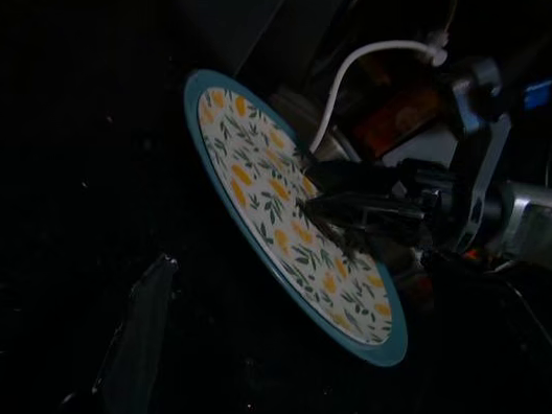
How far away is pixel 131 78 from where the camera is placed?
0.23 meters

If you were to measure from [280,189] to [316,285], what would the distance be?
0.225 ft

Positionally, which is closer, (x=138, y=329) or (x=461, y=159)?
(x=138, y=329)

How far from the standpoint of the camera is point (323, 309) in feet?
0.69

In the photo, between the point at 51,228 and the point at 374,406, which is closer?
the point at 51,228

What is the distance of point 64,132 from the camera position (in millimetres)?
163

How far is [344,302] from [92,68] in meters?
0.18

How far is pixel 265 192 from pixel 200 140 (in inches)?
2.43

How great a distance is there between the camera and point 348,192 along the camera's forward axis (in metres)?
0.28

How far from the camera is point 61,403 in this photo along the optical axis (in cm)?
6.0

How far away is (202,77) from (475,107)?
17.3 cm

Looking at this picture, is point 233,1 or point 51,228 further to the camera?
point 233,1

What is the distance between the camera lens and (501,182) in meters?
0.30

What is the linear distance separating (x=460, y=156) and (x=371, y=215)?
0.08 metres

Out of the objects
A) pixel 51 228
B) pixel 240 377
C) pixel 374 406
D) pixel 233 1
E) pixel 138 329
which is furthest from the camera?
pixel 233 1

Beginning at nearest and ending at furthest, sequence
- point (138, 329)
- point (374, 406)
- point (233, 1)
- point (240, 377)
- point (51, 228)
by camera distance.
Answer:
point (138, 329) < point (51, 228) < point (240, 377) < point (374, 406) < point (233, 1)

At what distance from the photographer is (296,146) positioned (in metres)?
0.33

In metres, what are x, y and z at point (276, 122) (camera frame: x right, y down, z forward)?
(0.000, -0.065, 0.325)

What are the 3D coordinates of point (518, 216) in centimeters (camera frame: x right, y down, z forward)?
(16.5, 0.7, 29.0)

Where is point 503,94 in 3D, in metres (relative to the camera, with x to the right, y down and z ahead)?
(0.142, -0.070, 0.265)

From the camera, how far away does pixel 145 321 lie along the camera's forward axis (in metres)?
0.08

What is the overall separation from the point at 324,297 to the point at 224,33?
0.20 m

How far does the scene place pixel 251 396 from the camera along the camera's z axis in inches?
6.45
